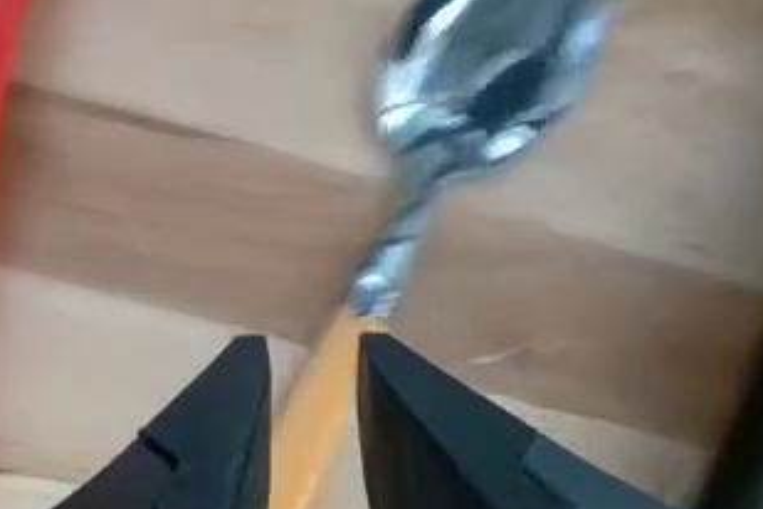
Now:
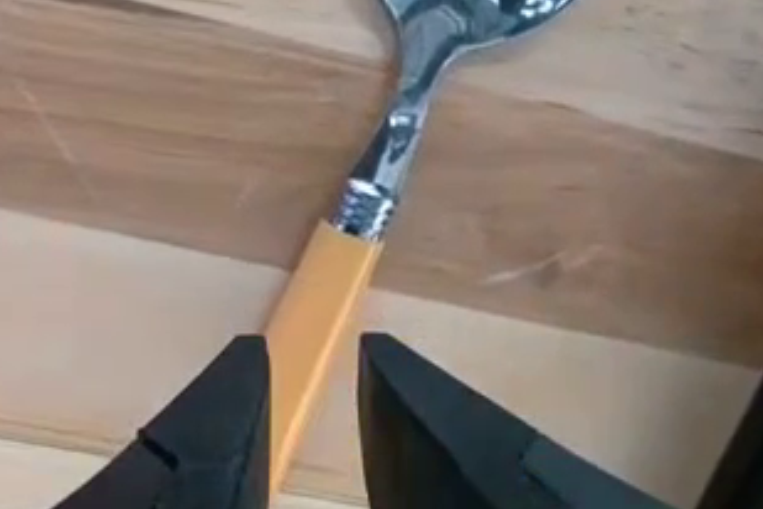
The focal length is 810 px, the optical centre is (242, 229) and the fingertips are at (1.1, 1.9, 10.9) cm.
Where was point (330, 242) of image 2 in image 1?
[345, 323]
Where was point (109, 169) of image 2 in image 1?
[172, 260]
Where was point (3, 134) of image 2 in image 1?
[92, 230]
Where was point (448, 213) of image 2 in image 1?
[442, 304]
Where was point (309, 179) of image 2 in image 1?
[329, 273]
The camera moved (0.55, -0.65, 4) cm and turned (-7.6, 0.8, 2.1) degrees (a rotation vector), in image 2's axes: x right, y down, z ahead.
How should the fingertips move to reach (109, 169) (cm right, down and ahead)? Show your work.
In image 1: (172, 260)
Lens distortion: small
Corrected for the turn = (172, 260) rotated by (7.6, -0.8, -2.1) degrees = (160, 155)
Shift in x = 160 − 109 = 51 px
Pixels from centre = 160 − 242 = -82 px
Depth = (focal length × move right − pixels from centre × move ahead) / shift = (810 × 0.55 − (-82) × 4) / 51 = (445.5 − (-328)) / 51 = 773.5 / 51 = 15.2 cm
Right of the camera = (x − centre x) × depth / focal length = (109 − 242) × 15.2 / 810 = -2.5 cm
Down from the camera = (y − centre y) × depth / focal length = (169 − 229) × 15.2 / 810 = -1.1 cm
From the fingertips = (right, down, depth) − fingertips = (-2.5, -1.1, 15.2) − (1.1, 1.9, 10.9) = (-3.6, -3.0, 4.3) cm
If I closed now, would that point be between the fingertips? no
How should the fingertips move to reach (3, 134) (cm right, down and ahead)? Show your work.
In image 1: (92, 230)
Lens distortion: small
Corrected for the turn = (92, 230) rotated by (7.6, -0.8, -2.1) degrees = (77, 128)
Shift in x = 77 − 3 = 74 px
Pixels from centre = 77 − 242 = -165 px
Depth = (focal length × move right − pixels from centre × move ahead) / shift = (810 × 0.55 − (-165) × 4) / 74 = (445.5 − (-660)) / 74 = 1105.5 / 74 = 14.9 cm
Right of the camera = (x − centre x) × depth / focal length = (3 − 242) × 14.9 / 810 = -4.4 cm
Down from the camera = (y − centre y) × depth / focal length = (134 − 229) × 14.9 / 810 = -1.7 cm
From the fingertips = (right, down, depth) − fingertips = (-4.4, -1.7, 14.9) − (1.1, 1.9, 10.9) = (-5.5, -3.6, 4.0) cm
If I closed now, would that point be between the fingertips? no
